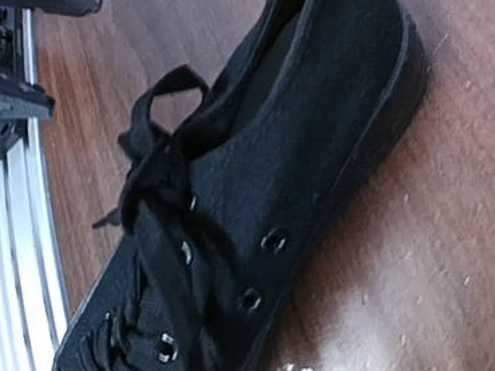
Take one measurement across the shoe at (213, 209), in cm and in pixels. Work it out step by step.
Actual size ≈ 6.3 cm
Edges: (133, 165), (306, 262)
Apparent size = √((306 - 133)² + (262 - 165)²) = 198 px
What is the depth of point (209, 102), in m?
0.155
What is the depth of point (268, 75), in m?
0.140
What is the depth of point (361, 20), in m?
0.126
